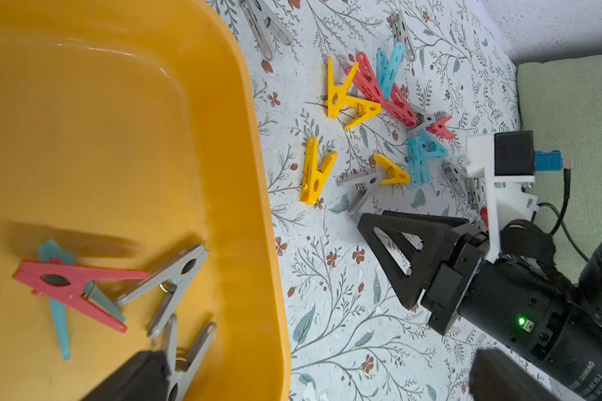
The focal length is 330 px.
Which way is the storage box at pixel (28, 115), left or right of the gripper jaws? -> left
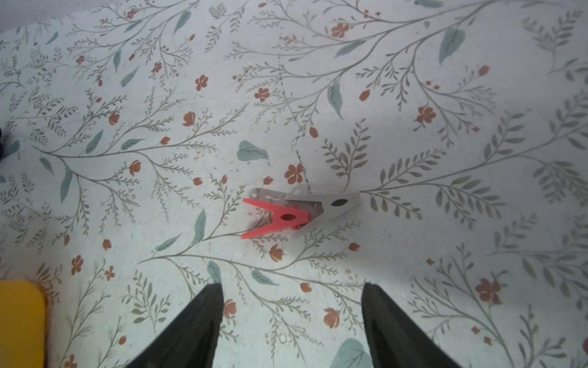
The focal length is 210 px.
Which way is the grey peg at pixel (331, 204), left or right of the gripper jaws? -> right
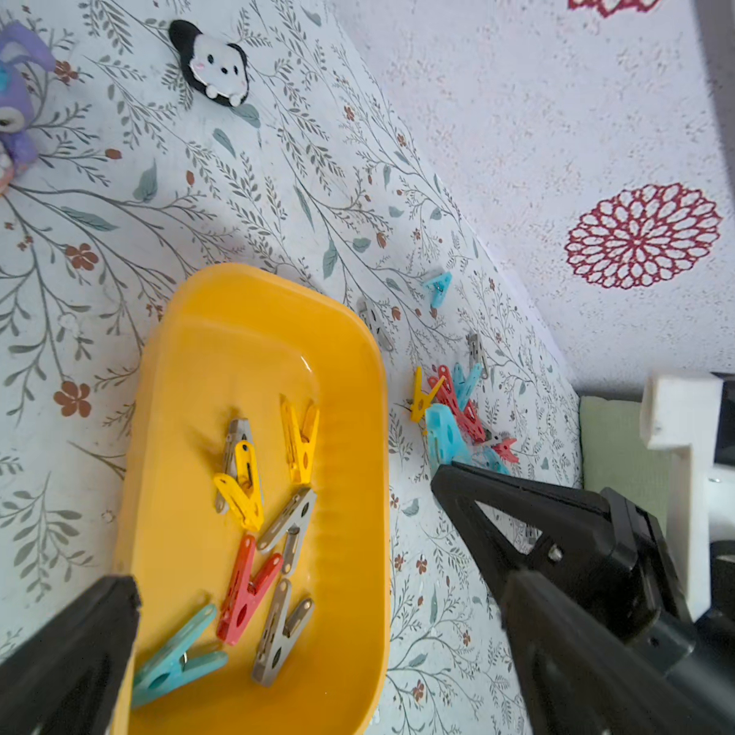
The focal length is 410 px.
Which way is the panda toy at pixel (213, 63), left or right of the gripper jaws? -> left
